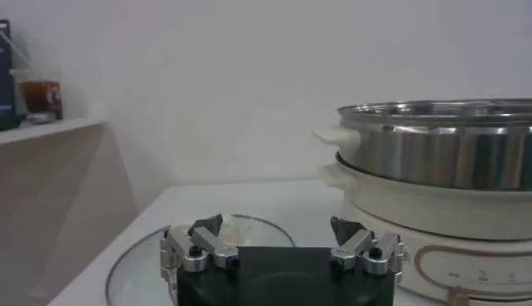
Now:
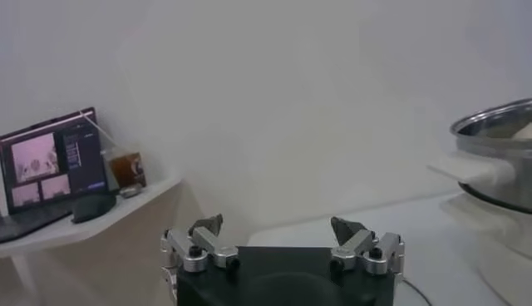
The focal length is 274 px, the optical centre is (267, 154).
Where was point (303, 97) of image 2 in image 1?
[239, 65]
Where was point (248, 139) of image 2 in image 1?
[179, 93]
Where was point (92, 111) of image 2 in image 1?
[6, 24]
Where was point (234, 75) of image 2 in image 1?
[177, 26]
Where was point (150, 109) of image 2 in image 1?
[80, 40]
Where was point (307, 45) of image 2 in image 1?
[251, 15]
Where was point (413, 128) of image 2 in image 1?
[329, 114]
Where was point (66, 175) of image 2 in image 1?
out of view
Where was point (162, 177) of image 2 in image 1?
[84, 115]
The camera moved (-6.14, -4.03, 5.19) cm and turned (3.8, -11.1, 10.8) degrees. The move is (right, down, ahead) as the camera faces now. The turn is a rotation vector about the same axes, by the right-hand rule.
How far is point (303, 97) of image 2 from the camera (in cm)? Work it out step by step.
Same point in image 1: (239, 65)
Lens distortion: small
Corrected for the turn = (239, 65) rotated by (-3.8, 11.1, -10.8) degrees = (278, 87)
Disparity in x = 278 - 303 = -25 px
Pixels from centre = 278 - 267 = 11 px
Depth = (focal length · move right - pixels from centre · move ahead) / disparity = (274 · (-6.14) - 11 · 5.19) / (-25) = (-1682.36 - 57.09) / (-25) = -1739.45 / (-25) = 69.6 cm
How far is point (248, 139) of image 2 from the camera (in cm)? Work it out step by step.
Same point in image 1: (179, 93)
Lens distortion: small
Corrected for the turn = (179, 93) rotated by (-3.8, 11.1, -10.8) degrees = (228, 126)
Disparity in x = 228 - 248 = -20 px
Pixels from centre = 228 - 267 = -39 px
Depth = (focal length · move right - pixels from centre · move ahead) / disparity = (274 · (-6.14) - (-39) · 5.19) / (-20) = (-1682.36 - (-202.41)) / (-20) = -1479.95 / (-20) = 74.0 cm
